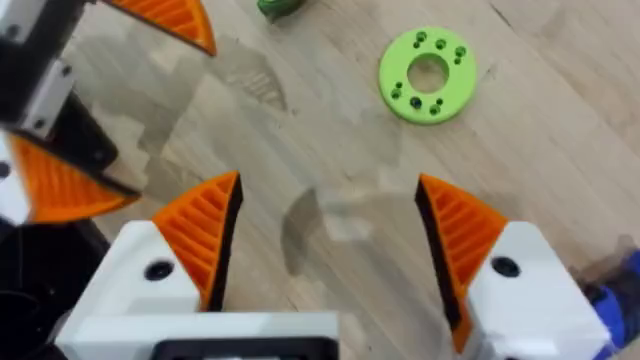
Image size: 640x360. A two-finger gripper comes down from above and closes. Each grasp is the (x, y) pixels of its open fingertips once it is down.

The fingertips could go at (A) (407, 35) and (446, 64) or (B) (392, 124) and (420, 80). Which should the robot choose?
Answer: B

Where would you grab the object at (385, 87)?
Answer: [[374, 93], [468, 109]]

